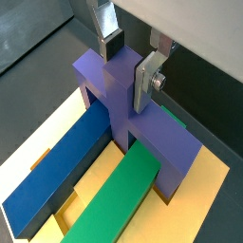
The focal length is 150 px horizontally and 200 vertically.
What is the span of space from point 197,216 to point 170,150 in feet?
0.262

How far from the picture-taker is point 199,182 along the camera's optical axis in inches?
7.08

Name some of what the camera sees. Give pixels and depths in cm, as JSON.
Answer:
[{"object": "long blue bar", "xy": [57, 171], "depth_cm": 17.5}, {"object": "green bar", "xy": [119, 195], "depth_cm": 15.7}]

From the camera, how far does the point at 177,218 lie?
167mm

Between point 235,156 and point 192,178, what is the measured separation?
11.6 centimetres

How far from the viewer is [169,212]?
0.171 meters

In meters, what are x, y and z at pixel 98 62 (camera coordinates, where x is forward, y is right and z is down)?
(0.190, -0.026, -0.057)

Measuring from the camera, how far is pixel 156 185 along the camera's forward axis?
0.627 feet

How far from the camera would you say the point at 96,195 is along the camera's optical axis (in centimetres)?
15.9

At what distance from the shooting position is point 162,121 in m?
0.149

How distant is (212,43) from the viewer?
6.1cm

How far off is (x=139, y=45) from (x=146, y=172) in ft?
0.665

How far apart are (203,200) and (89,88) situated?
0.172 meters

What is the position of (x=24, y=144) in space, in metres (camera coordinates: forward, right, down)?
(0.223, -0.144, 0.027)

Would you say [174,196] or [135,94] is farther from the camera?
[174,196]

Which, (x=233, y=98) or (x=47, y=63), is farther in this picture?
(x=47, y=63)

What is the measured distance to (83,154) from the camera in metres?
0.180

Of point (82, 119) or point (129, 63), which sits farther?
point (82, 119)
